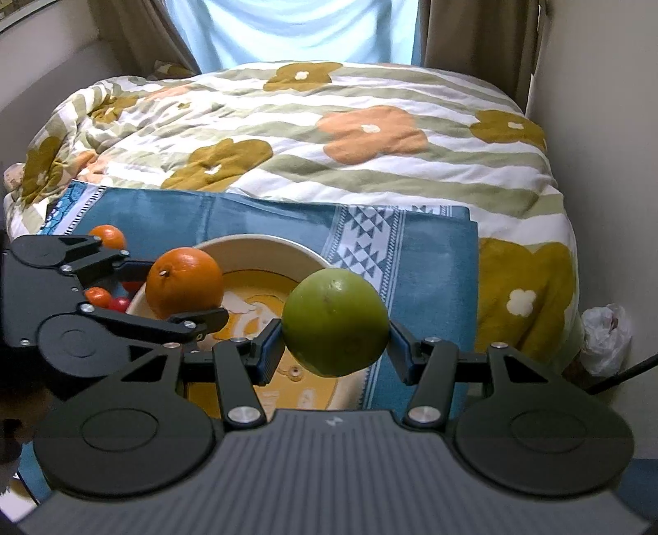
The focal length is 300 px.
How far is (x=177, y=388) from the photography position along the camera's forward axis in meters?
0.07

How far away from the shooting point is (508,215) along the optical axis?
52.3cm

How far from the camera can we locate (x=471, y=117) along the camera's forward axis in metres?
0.76

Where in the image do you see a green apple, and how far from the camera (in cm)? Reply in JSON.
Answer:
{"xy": [335, 323], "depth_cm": 11.6}

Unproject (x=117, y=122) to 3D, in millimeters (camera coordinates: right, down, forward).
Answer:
(-873, -529, 932)

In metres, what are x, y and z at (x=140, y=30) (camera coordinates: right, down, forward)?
(-1.074, -1.247, 1.115)

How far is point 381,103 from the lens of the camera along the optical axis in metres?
0.81

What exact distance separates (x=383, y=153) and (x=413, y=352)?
0.65m

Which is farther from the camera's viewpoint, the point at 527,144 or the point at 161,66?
the point at 161,66

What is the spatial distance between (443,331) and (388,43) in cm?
143.5

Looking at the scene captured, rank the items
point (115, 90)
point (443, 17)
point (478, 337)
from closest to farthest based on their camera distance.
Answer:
1. point (478, 337)
2. point (443, 17)
3. point (115, 90)

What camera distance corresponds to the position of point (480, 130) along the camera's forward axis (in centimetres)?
71.1

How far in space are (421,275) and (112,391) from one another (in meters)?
0.24

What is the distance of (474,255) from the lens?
25.7cm

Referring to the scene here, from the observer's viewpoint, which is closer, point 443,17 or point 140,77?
point 443,17

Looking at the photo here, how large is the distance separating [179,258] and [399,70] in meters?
1.04

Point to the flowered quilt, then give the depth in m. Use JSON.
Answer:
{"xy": [329, 135], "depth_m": 0.729}

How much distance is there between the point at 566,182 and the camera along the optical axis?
73.9 centimetres

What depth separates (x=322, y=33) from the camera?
1192 millimetres
